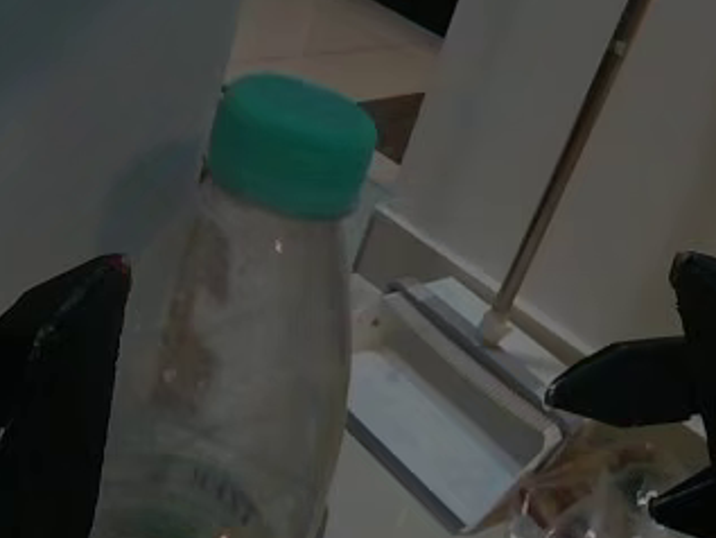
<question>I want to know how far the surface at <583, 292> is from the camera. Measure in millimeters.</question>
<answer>935 mm</answer>
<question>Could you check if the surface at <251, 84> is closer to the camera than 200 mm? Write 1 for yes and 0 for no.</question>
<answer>1</answer>
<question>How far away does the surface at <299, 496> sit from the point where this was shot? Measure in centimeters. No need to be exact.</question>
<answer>19 cm</answer>
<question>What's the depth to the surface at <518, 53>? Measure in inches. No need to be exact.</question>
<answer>35 in</answer>
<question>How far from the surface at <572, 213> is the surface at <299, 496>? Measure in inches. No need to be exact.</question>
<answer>30 in</answer>
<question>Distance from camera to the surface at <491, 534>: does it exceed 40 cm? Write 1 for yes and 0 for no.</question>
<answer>1</answer>
